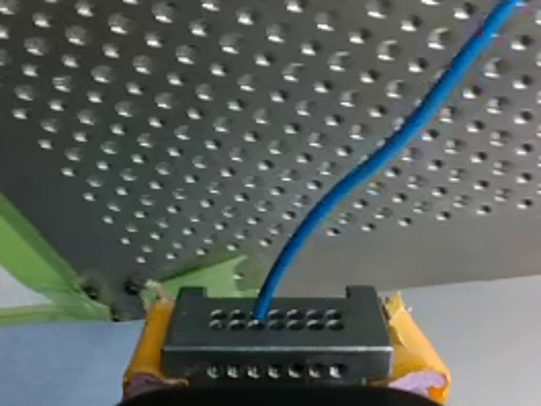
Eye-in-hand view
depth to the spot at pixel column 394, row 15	24.5 cm.
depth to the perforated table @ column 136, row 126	29.7 cm.
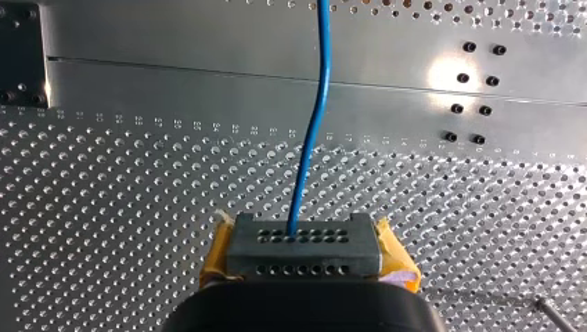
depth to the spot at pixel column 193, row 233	47.7 cm.
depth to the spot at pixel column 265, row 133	44.0 cm.
